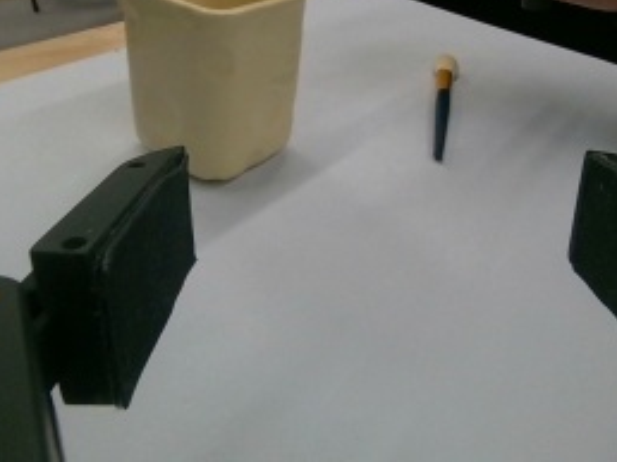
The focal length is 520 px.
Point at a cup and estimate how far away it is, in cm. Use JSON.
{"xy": [211, 13], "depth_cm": 25.8}
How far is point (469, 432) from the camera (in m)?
0.215
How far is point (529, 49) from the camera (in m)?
0.593
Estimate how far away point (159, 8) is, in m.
0.270
